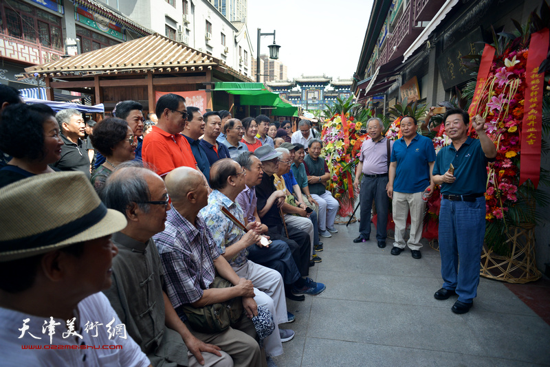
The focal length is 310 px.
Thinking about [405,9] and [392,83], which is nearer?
[405,9]

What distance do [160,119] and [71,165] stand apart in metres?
1.04

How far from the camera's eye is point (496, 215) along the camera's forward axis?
10.8ft

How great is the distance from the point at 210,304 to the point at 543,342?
2.61 metres

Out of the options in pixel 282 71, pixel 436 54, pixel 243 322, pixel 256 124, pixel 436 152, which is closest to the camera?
pixel 243 322

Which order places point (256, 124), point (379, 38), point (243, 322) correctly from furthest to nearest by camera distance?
1. point (379, 38)
2. point (256, 124)
3. point (243, 322)

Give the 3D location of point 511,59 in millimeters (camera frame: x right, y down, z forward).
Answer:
(2318, -1218, 3061)

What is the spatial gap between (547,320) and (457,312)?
70cm

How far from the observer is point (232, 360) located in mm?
1695

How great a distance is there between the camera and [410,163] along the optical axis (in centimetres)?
427

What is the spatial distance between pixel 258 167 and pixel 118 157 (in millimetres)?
1180

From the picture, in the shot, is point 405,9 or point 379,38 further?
point 379,38

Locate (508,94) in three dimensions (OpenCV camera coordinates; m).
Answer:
(2.31, -0.88, 3.08)

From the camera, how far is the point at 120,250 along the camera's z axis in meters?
1.41

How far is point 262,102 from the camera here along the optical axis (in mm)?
9414

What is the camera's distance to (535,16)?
8.47ft

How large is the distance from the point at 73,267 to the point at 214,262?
4.44ft

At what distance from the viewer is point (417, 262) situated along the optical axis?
418 cm

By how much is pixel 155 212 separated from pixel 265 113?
14164 millimetres

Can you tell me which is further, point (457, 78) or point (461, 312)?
point (457, 78)

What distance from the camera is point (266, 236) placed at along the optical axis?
2.82 metres

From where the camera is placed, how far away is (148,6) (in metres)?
18.0

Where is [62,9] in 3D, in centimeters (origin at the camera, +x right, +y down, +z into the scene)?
(-899, -734, 1318)
